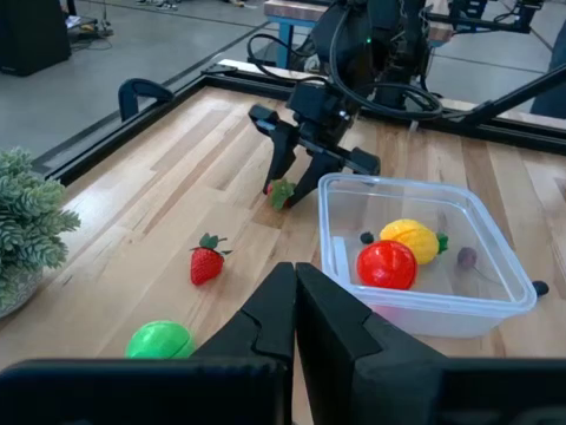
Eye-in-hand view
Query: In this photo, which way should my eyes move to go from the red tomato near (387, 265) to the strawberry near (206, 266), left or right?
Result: left
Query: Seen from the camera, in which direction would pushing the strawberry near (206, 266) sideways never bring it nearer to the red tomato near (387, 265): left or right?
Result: left
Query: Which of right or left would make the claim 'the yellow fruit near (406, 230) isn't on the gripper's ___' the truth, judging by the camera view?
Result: left
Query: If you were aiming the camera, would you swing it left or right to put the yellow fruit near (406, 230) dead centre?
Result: right
